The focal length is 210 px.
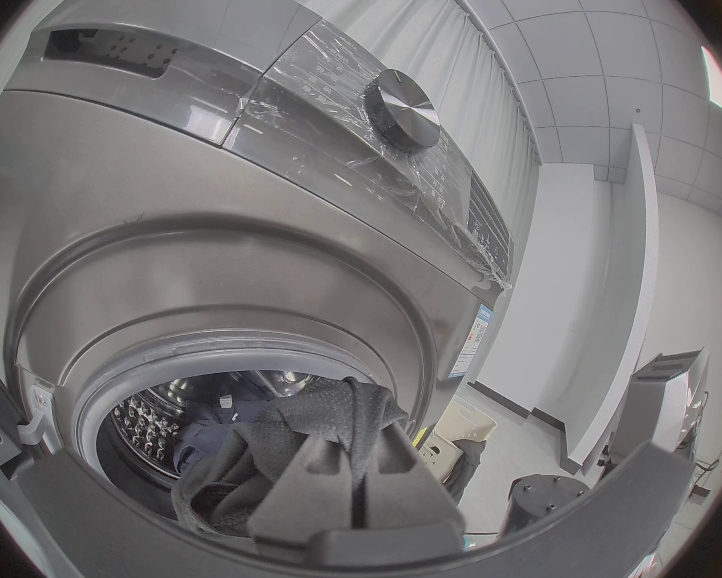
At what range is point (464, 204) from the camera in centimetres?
17.8

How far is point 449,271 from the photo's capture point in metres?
0.196

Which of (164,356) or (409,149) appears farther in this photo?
(409,149)

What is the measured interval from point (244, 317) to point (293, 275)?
3.9cm

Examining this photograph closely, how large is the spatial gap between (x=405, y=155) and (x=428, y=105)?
48 millimetres

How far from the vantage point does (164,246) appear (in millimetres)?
79

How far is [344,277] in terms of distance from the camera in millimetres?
143

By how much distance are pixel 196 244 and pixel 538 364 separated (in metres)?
2.517

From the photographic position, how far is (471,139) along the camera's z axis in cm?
101.8

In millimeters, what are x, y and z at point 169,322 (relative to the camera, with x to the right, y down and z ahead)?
(-106, 19, 90)

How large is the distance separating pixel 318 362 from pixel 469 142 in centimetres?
143.2

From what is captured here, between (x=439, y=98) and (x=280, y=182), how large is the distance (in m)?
1.249

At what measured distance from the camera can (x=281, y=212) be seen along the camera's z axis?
101mm

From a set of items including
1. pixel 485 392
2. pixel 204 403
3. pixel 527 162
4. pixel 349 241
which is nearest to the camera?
pixel 349 241

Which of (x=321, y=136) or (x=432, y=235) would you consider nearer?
(x=321, y=136)

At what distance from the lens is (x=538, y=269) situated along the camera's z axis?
180.2cm

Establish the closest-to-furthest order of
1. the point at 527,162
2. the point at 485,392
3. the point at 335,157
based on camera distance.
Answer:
1. the point at 335,157
2. the point at 527,162
3. the point at 485,392

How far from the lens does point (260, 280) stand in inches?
4.52

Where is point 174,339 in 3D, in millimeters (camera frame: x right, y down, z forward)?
(-104, 29, 92)

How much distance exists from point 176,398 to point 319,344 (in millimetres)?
475

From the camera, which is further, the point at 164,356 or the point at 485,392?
the point at 485,392

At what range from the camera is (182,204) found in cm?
7.4

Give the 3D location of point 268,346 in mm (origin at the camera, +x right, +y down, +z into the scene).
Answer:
(-57, 36, 123)
